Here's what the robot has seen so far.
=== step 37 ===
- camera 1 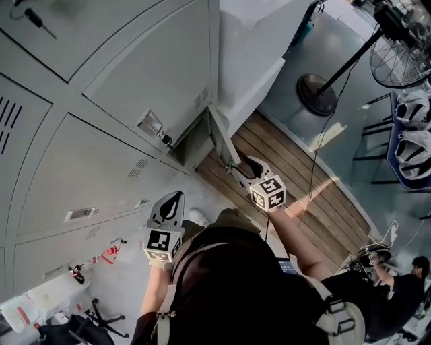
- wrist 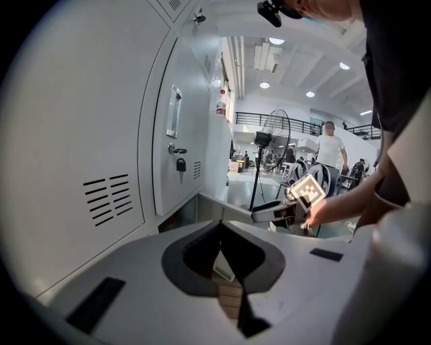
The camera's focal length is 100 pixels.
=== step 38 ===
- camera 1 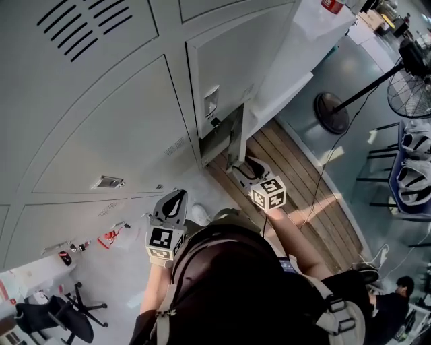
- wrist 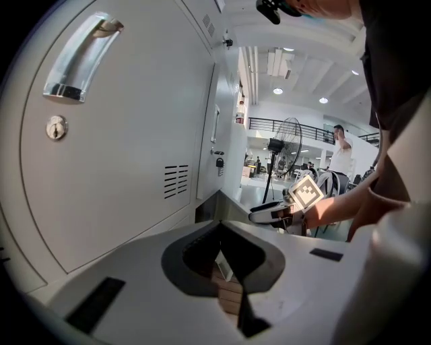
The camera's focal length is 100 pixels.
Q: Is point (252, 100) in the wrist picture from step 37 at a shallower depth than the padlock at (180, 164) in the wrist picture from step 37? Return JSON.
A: {"answer": false}
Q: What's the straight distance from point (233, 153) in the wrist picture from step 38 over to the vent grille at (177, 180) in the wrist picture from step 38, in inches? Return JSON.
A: {"answer_in": 16.6}
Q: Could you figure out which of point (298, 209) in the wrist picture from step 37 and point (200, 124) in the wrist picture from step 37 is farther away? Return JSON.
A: {"answer": "point (200, 124) in the wrist picture from step 37"}
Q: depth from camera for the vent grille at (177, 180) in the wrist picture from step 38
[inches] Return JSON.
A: {"answer_in": 7.6}
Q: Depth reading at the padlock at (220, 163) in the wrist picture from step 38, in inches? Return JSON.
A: {"answer_in": 10.9}
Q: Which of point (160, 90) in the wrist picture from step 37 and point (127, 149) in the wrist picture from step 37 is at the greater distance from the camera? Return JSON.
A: {"answer": "point (160, 90) in the wrist picture from step 37"}
